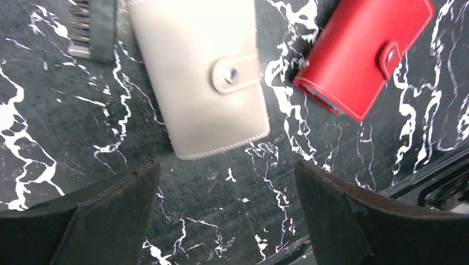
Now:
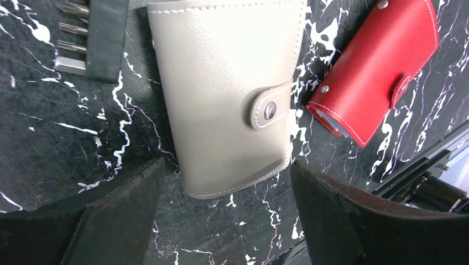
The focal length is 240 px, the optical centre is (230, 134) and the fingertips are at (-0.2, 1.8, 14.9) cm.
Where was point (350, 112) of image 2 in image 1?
[333, 83]
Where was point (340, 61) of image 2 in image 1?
[322, 36]
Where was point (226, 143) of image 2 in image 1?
[198, 106]
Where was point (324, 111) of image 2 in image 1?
[308, 85]
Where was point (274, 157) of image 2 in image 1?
[250, 122]
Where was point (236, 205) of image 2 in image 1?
[236, 180]
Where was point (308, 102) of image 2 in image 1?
[293, 79]
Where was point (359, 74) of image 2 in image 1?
[337, 44]
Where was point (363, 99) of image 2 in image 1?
[346, 69]
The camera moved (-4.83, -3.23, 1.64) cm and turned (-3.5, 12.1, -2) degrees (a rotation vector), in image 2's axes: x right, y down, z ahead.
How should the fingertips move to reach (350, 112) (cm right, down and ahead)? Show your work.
Match in image 1: (333, 83)
Lens distortion: small
Corrected for the turn = (333, 83) rotated by (3.5, -12.1, 2) degrees = (280, 74)
Disparity in x = 280 - 350 = -70 px
Pixels from centre = 280 - 230 = 50 px
Depth = (focal length × move right - pixels from centre × move ahead) / disparity = (240 × (-4.83) - 50 × 1.64) / (-70) = (-1159.2 - 82) / (-70) = -1241.2 / (-70) = 17.7 cm
Right of the camera = (x - centre x) × depth / focal length = (350 - 230) × 17.7 / 240 = 8.8 cm
Down from the camera = (y - centre y) × depth / focal length = (112 - 134) × 17.7 / 240 = -1.6 cm
From the fingertips = (right, down, depth) - fingertips = (8.8, -1.6, 17.7) - (-0.2, 1.8, 14.9) = (9.0, -3.4, 2.8) cm
Between the fingers? no
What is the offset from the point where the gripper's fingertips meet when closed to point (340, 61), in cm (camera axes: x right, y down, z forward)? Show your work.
Match in image 1: (322, 36)
Lens distortion: small
Corrected for the turn = (322, 36) rotated by (3.5, -12.1, 2) degrees = (272, 27)
Disparity in x = 272 - 340 = -68 px
Pixels from centre = 272 - 230 = 42 px
Depth = (focal length × move right - pixels from centre × move ahead) / disparity = (240 × (-4.83) - 42 × 1.64) / (-68) = (-1159.2 - 68.88) / (-68) = -1228.08 / (-68) = 18.1 cm
Right of the camera = (x - centre x) × depth / focal length = (340 - 230) × 18.1 / 240 = 8.3 cm
Down from the camera = (y - centre y) × depth / focal length = (61 - 134) × 18.1 / 240 = -5.5 cm
From the fingertips = (right, down, depth) - fingertips = (8.3, -5.5, 18.1) - (-0.2, 1.8, 14.9) = (8.5, -7.3, 3.2) cm
Between the fingers? no
